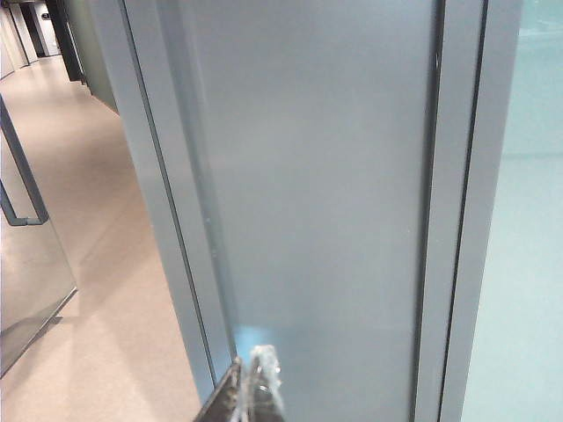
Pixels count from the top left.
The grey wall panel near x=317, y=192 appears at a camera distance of 0.354 m.
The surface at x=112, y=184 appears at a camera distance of 2.910 m.
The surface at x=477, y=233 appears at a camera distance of 0.348 m.
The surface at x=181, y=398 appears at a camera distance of 1.215 m.
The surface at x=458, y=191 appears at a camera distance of 0.334 m.
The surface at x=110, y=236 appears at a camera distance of 2.206 m.
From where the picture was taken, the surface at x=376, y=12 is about 0.291 m away.
